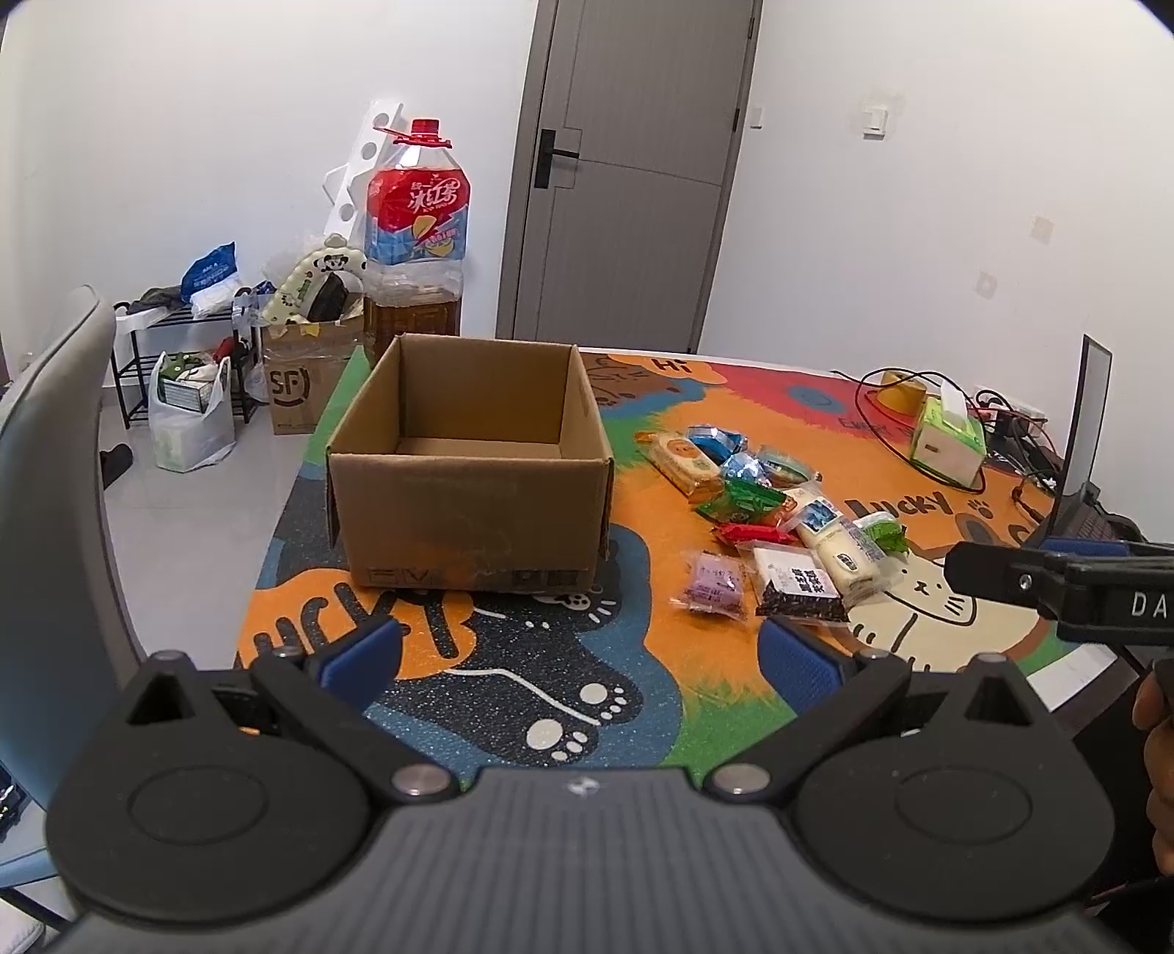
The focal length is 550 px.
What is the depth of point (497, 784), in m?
0.058
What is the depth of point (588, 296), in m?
2.089
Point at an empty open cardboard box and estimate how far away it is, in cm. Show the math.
Pixel: (470, 484)
Edge pixels: (328, 458), (614, 469)
Size in pixels = √((614 - 328)² + (469 - 458)²) = 286 px
Physical size ≈ 15.0 cm
Depth = focal length × physical size / size in pixels = 550 × 15.0 / 286 = 28.8 cm
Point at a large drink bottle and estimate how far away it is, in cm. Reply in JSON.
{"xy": [415, 242], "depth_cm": 50.7}
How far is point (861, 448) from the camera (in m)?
0.611
